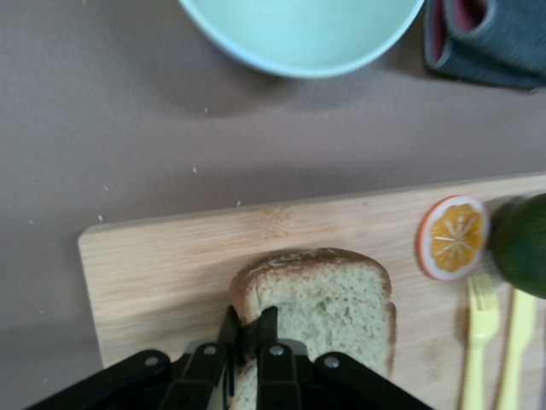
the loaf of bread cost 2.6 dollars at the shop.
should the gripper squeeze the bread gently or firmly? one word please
gently
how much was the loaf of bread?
the loaf cost 2.6 dollars.
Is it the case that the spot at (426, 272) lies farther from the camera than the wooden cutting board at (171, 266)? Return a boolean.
True
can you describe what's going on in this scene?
a black gripper is positioned at a slice of bread on a wooden board, with an orange slice, a dark green fruit and yellow utensils nearby. a pale blue-green bowl and a folded dark cloth sit on the grey surface beyond the board.
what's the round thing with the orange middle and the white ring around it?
it's a slice of orange.
